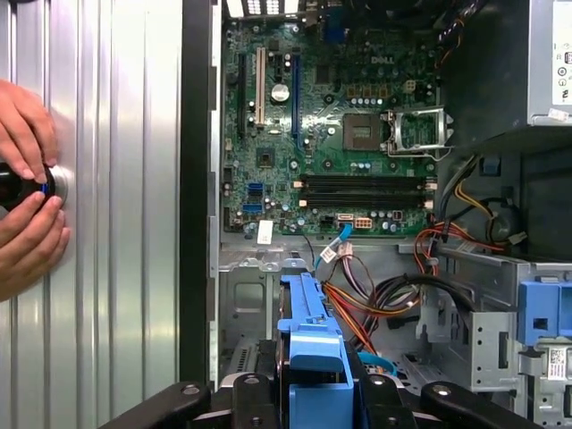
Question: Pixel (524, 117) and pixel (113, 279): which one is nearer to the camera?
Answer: pixel (524, 117)

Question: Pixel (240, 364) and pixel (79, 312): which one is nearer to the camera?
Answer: pixel (240, 364)

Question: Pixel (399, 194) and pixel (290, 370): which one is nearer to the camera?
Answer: pixel (290, 370)

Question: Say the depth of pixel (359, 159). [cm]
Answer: 41

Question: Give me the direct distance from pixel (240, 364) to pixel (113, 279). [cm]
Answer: 19

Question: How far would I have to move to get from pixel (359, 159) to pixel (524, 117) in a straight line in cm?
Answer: 17

